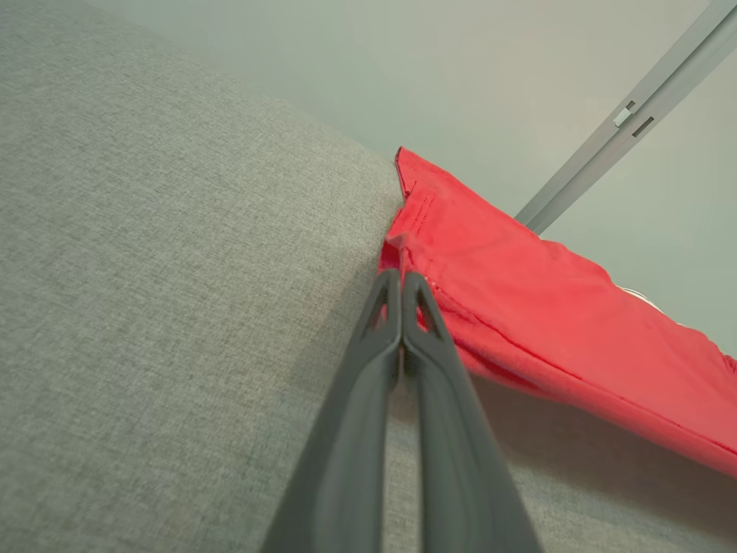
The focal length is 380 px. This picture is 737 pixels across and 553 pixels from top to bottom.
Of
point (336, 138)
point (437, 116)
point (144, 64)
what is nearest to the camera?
point (144, 64)

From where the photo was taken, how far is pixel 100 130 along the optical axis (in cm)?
17.5

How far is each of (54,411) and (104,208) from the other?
3.16 inches

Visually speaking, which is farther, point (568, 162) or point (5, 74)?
point (568, 162)

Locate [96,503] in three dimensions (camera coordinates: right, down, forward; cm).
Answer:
(-6.8, 5.7, 9.5)

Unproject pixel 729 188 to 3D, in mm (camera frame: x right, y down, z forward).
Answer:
(557, -135, 525)

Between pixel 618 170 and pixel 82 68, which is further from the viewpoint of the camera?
pixel 618 170

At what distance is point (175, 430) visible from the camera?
11.2cm

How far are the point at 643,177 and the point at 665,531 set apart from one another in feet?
1.774

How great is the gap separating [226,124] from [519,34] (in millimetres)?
409

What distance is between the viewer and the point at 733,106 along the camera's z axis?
1.495 feet

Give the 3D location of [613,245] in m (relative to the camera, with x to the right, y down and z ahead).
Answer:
(0.425, -0.054, 0.621)

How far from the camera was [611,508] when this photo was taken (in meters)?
0.163

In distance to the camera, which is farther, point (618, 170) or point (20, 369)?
point (618, 170)

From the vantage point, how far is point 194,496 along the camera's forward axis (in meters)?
0.105

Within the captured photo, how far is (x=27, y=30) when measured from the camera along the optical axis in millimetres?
201

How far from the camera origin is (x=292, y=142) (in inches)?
9.71

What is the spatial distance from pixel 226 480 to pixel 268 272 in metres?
0.081

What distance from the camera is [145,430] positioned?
0.109m

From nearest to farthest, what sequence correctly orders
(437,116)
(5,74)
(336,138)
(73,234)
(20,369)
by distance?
1. (20,369)
2. (73,234)
3. (5,74)
4. (336,138)
5. (437,116)

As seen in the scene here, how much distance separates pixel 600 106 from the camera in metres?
0.484

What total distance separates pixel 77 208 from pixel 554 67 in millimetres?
536

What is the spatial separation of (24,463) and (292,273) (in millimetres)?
104
